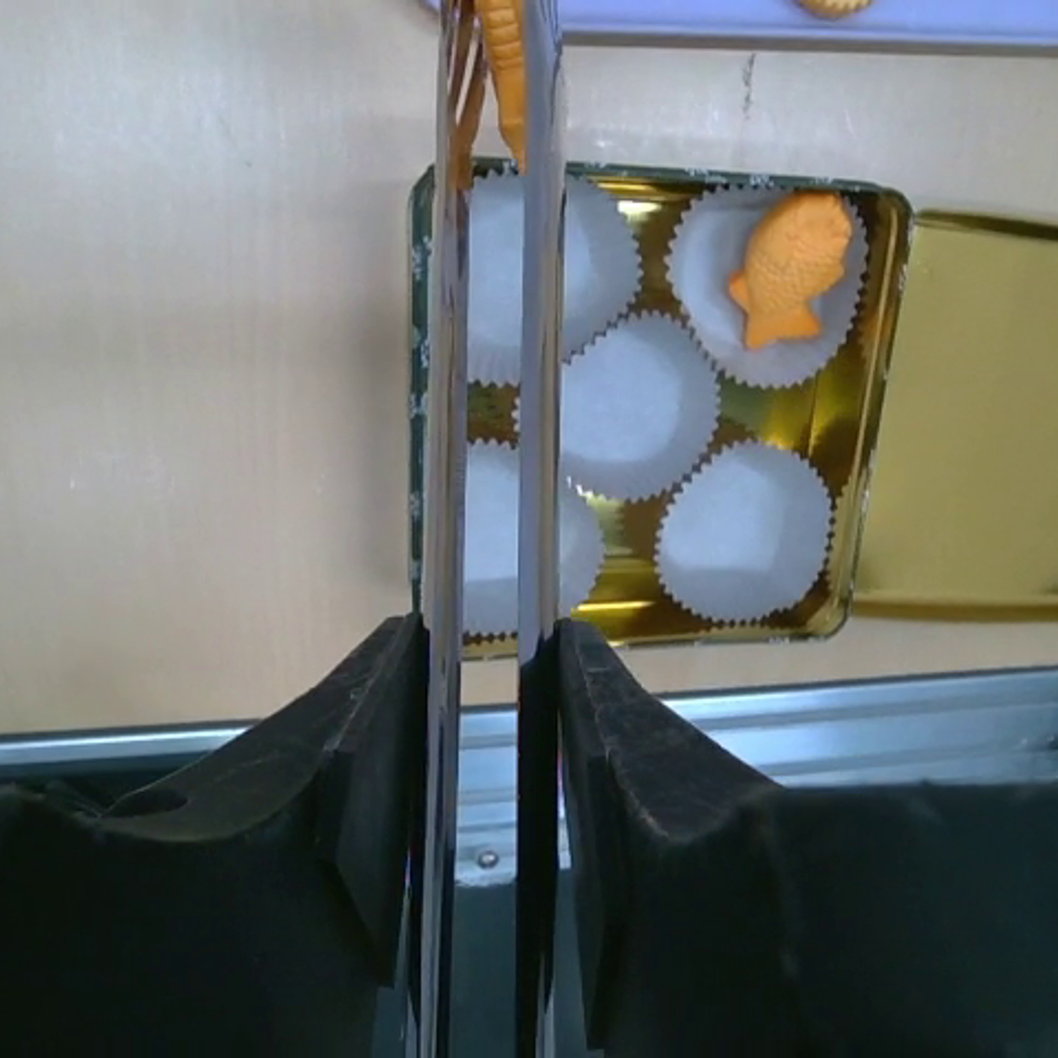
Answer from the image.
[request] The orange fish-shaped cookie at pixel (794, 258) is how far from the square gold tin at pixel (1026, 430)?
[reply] Approx. 16.4 centimetres
